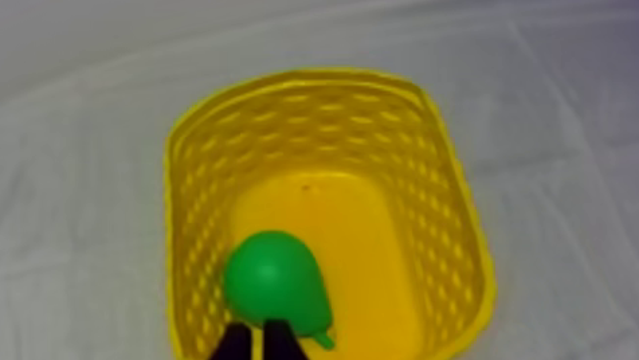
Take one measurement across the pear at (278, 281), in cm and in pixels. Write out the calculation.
Physical size ≈ 7.1 cm
Opposite edges: (225, 264), (328, 297)
Size in the image = √((328 − 225)² + (297 − 264)²) = 108 px
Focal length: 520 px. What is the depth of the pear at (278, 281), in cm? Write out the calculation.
Distance = focal length × physical size ÷ size in the image = 520 × 7.1 ÷ 108 = 34.2 cm
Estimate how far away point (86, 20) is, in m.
0.472
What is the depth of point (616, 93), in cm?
45.4
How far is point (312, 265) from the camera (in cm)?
33.1
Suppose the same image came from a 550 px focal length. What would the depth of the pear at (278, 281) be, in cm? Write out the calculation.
Distance = focal length × physical size ÷ size in the image = 550 × 7.1 ÷ 108 = 36.2 cm
